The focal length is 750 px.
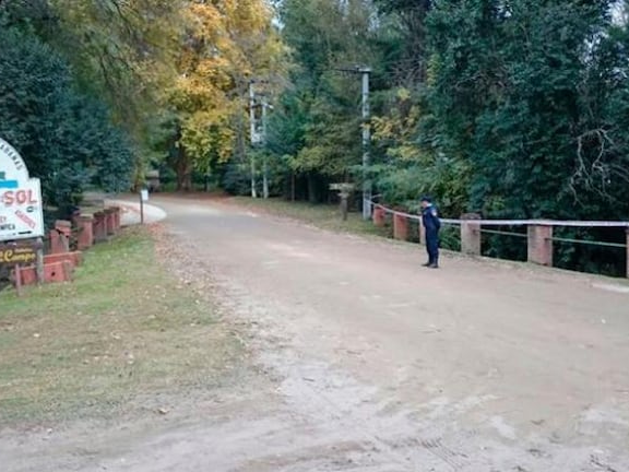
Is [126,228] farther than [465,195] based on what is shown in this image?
Yes

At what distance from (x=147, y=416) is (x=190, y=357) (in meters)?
1.64

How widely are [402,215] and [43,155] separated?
9718mm

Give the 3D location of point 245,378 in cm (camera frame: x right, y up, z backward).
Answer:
(-60, -123, -642)

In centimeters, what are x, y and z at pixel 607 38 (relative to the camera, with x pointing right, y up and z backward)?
(625, 420, -1583)

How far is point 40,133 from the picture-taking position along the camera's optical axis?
57.2ft

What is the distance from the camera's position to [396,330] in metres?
8.24

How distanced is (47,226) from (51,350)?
14551mm

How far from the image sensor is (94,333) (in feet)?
27.1

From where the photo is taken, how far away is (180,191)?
56.9 metres

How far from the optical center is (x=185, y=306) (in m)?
9.85

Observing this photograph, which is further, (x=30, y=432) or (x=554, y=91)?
(x=554, y=91)

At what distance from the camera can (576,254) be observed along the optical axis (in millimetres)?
17115

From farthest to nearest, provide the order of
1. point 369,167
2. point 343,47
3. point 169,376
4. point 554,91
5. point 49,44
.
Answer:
point 343,47
point 369,167
point 49,44
point 554,91
point 169,376

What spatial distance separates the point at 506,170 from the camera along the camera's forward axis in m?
17.2

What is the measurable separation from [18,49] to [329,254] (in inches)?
334

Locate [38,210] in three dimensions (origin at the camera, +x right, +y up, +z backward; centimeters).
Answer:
(-454, 42, -1232)

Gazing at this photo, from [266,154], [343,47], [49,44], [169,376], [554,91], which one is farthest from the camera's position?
[266,154]

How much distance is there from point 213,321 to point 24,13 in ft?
51.3

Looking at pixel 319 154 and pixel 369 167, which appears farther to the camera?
pixel 319 154

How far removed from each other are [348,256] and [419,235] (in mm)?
5404

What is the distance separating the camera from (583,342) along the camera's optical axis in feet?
24.7

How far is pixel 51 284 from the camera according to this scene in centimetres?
1268
